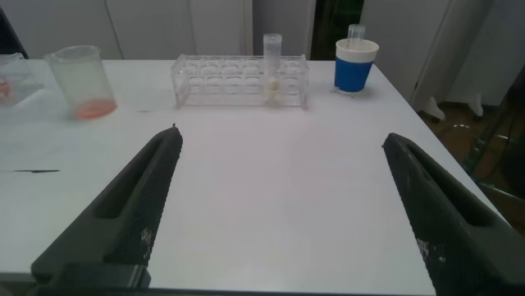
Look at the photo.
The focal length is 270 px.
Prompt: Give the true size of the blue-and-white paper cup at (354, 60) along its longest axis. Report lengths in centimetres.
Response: 9.5 centimeters

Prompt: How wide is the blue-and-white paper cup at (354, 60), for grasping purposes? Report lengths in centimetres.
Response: 6.4 centimeters

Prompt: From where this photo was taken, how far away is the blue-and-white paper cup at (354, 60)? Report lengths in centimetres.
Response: 48.0 centimeters

